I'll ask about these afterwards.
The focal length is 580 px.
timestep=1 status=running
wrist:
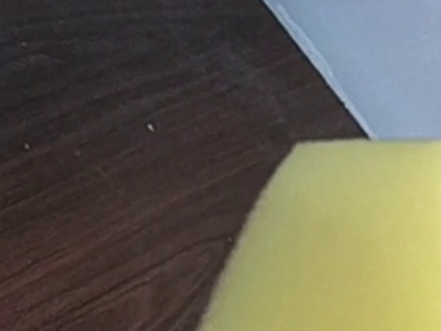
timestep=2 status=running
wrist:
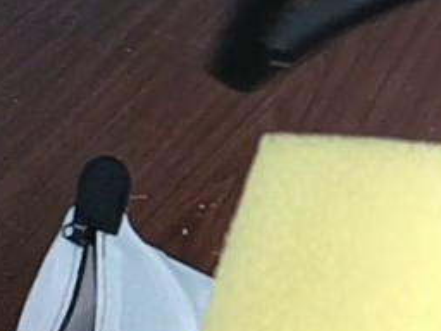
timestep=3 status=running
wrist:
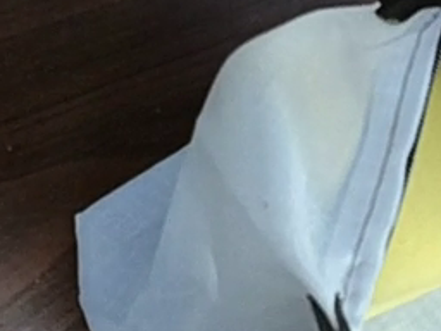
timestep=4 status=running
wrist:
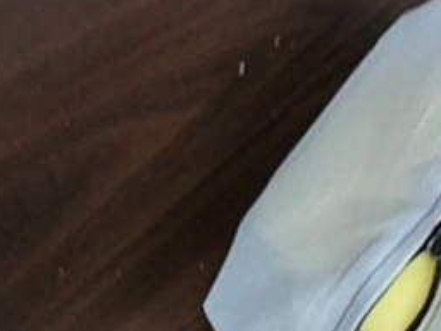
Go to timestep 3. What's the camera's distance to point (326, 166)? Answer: 0.118m
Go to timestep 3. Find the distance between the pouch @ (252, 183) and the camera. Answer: 0.119m
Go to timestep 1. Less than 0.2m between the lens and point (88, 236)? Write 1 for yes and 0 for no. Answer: 0
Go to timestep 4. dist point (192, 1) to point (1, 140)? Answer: 0.106m
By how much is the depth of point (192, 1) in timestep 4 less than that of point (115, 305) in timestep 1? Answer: 0.100m
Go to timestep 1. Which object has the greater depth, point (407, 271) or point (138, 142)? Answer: point (138, 142)
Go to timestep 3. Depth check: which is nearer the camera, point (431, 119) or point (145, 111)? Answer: point (431, 119)
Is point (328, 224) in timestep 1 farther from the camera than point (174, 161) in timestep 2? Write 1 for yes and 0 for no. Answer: 0
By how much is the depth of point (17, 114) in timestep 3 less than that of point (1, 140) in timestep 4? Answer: 0.064m
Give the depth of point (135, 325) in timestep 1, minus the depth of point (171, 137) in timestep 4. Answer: 0.116m
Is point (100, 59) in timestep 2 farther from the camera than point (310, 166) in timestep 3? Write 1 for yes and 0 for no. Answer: 1
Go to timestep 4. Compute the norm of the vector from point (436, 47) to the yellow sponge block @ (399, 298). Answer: 0.081m
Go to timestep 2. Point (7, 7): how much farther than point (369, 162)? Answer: 0.395m
